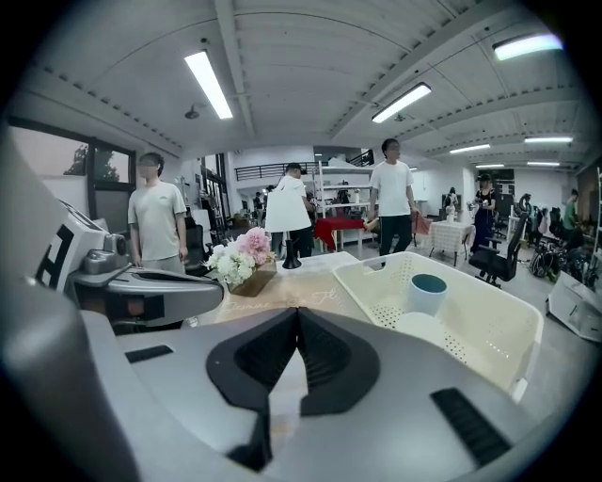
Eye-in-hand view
How far is the standing person @ (x=392, y=199) from me, looking through this camera?
a: 0.84 metres
b: 1.32 metres
b: 1.32 metres

What's the camera's distance to point (x=211, y=118)?
a: 2.84 metres
b: 4.36 metres
c: 1.85 metres
d: 6.71 metres
c: 1.85 metres

Point (x=233, y=119) from point (x=203, y=224), distance?
a: 1.63 metres
b: 3.35 metres
c: 2.34 metres
c: 2.34 metres

For the log: distance between point (x=398, y=184) and the standing person @ (x=392, y=199)?
a: 0.28 metres
b: 0.10 metres
c: 0.47 metres
d: 0.17 metres
d: 0.17 metres

What's farther from the viewpoint: point (x=233, y=119) or point (x=398, y=184)?
a: point (x=398, y=184)
b: point (x=233, y=119)
b: point (x=233, y=119)

How far away from the viewer does point (x=334, y=108) sit?
a: 3.29 metres
b: 8.19 metres
c: 2.09 metres
d: 5.19 metres
c: 2.09 metres

What's the depth to point (x=413, y=301)?
a: 0.55 metres
b: 0.35 metres
c: 0.23 metres
d: 0.15 metres
c: 0.23 metres

